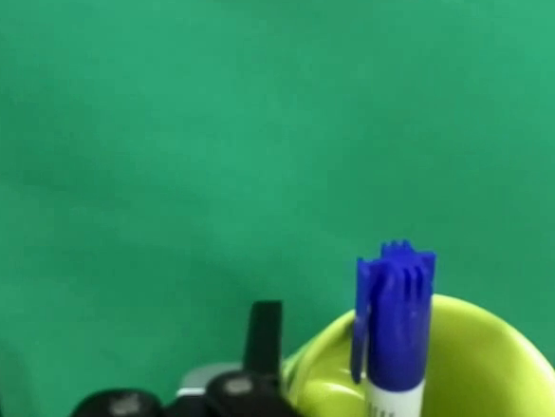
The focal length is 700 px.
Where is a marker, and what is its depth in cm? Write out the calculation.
Position in the image: (392, 323)
Endpoints: (350, 359), (425, 365)
Apparent size = √((425 - 350)² + (365 - 359)²) = 75 px
Actual size ≈ 1.9 cm
Depth = focal length · actual size / apparent size = 700 · 1.9 / 75 = 17.7 cm
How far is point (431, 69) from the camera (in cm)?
34.5
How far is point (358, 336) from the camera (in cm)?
17.6
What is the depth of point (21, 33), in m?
0.282
